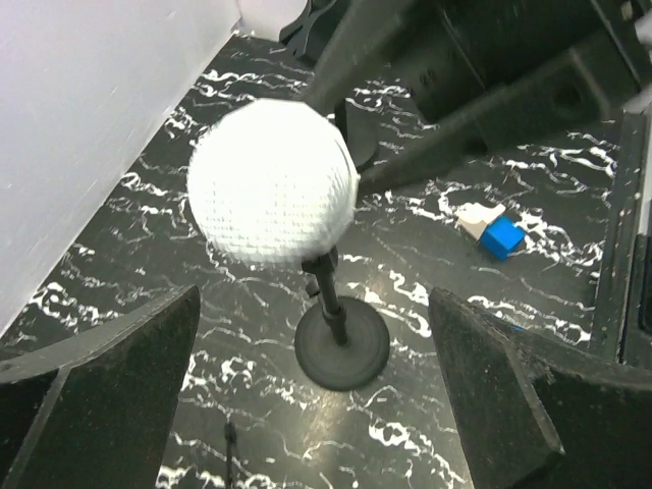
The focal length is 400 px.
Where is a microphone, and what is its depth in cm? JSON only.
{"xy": [272, 175], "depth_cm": 9.8}
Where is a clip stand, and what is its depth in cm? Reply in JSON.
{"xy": [342, 335], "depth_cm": 45.2}
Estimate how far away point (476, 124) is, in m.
0.135
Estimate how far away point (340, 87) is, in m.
0.152
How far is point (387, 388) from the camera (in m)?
0.461
